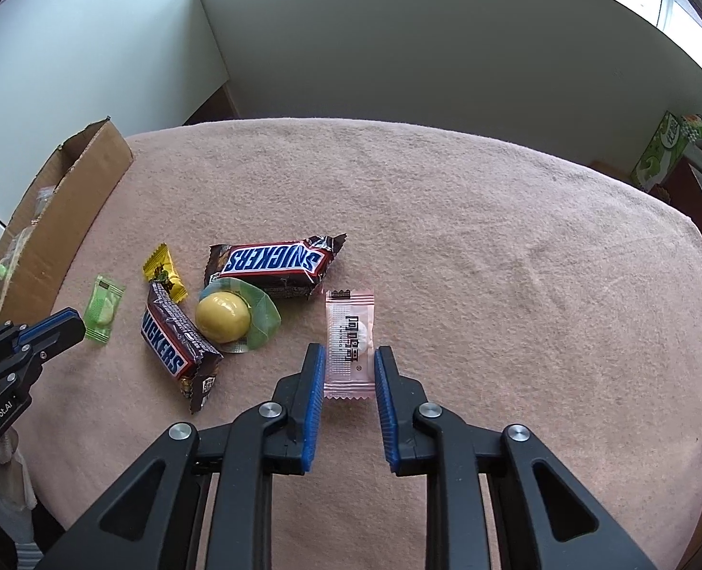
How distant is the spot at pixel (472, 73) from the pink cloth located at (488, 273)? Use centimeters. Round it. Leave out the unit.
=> 56
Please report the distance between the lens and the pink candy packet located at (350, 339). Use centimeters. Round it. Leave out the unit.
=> 13
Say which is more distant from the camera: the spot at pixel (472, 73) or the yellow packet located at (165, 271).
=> spot at pixel (472, 73)
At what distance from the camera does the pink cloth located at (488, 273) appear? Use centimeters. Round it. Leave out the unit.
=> 15
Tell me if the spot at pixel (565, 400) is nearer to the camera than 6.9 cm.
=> no
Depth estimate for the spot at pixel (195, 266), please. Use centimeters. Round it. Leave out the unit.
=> 17
